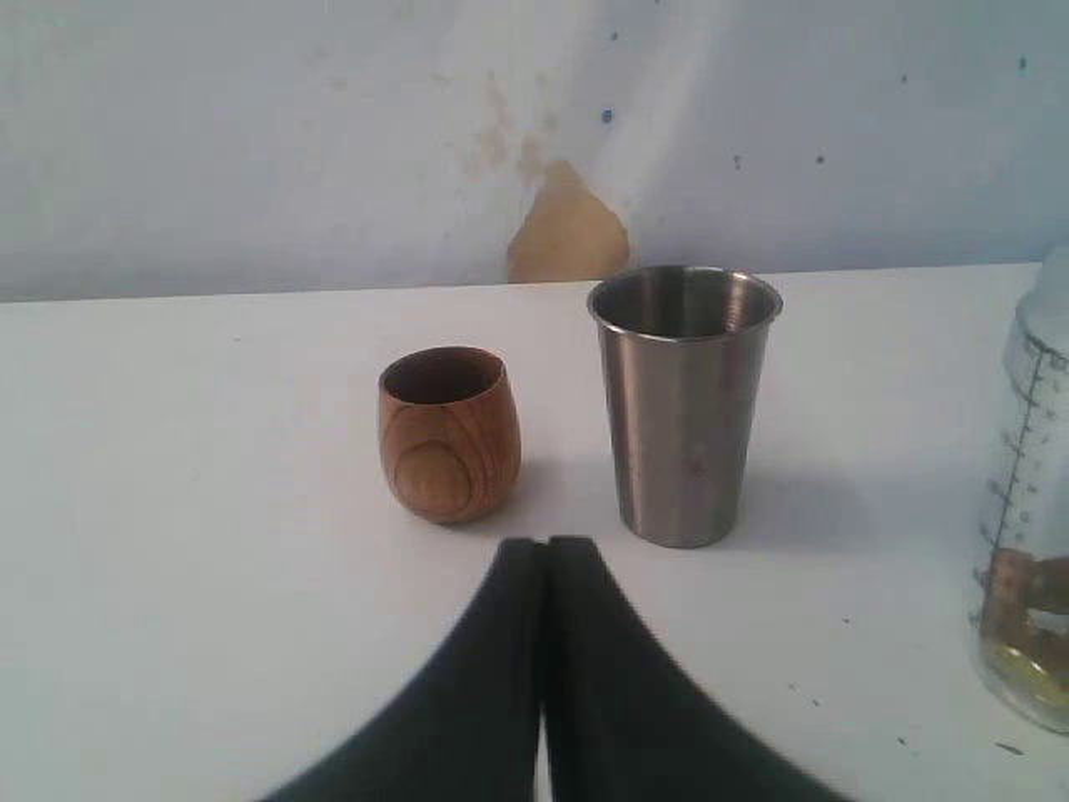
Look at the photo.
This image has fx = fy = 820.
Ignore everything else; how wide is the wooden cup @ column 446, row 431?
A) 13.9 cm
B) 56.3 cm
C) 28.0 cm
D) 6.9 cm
D
